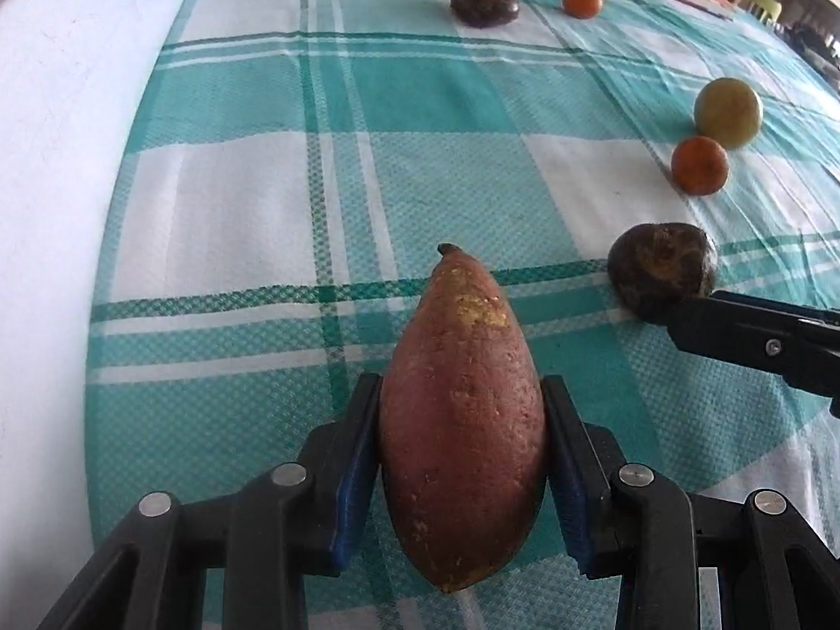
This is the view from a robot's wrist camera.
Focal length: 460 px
**How wide do my fingers need to spread to hold the reddish sweet potato at (459, 432)?**
Around 3.7 centimeters.

**Estimate the camera's range to the reddish sweet potato at (459, 432).**
Around 8.6 centimeters.

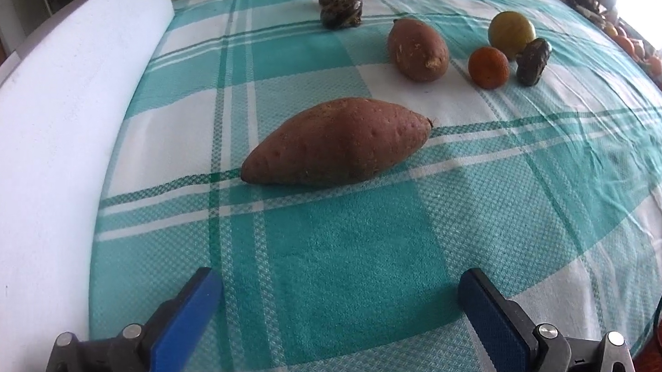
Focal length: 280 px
**How wide do my fingers need to spread to hold the large sweet potato at (337, 148)?**
Around 3.8 centimeters.

**Estimate the camera's range to the large sweet potato at (337, 148).**
Around 11.5 centimeters.

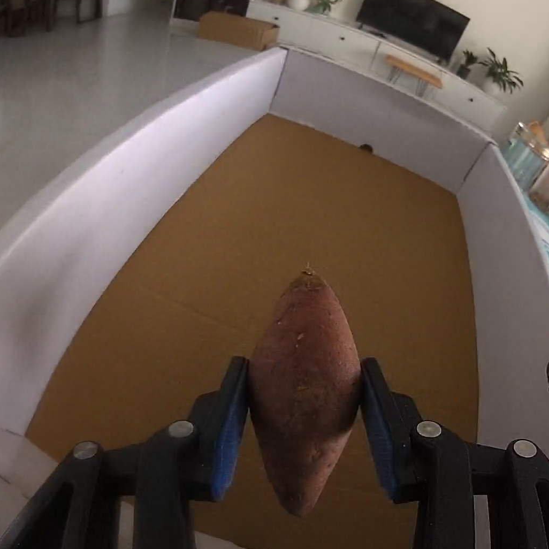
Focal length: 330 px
**Estimate the camera's range to the reddish sweet potato at (305, 387).**
Around 9.0 centimeters.

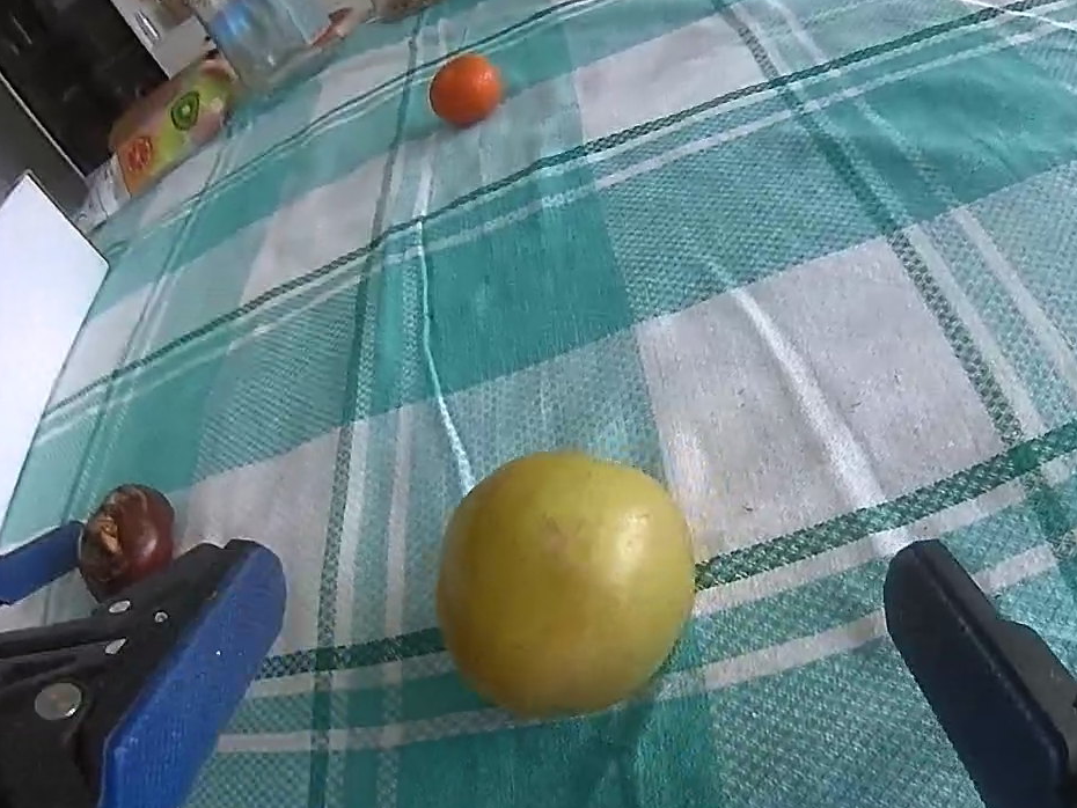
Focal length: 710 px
**Estimate the camera's range to the small orange tangerine at (466, 90).**
Around 31.2 centimeters.

